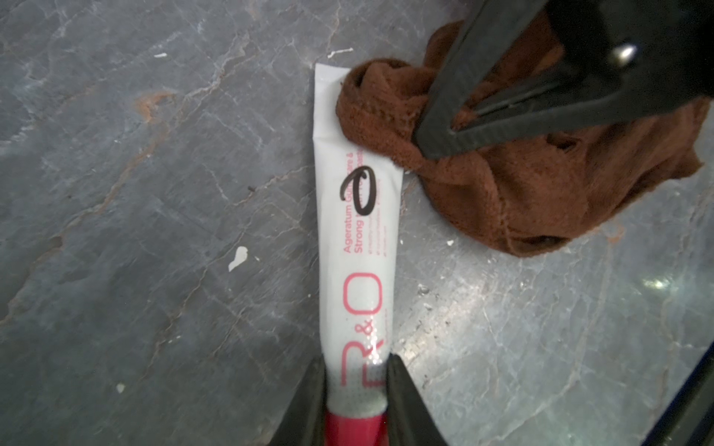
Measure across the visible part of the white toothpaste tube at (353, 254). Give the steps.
Physical size ≈ 3.1 cm
Edges: (319, 255), (395, 253)
Size in the image = √((395 − 319)² + (255 − 253)²) = 76 px
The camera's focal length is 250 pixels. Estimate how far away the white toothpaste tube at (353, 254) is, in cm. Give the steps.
Distance = focal length × physical size / size in the image = 250 × 3.1 / 76 = 10.2 cm
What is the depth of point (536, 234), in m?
0.12
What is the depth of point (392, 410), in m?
0.08
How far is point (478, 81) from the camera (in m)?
0.09
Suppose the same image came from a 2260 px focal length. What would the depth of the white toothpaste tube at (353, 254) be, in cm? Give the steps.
Distance = focal length × physical size / size in the image = 2260 × 3.1 / 76 = 92.2 cm
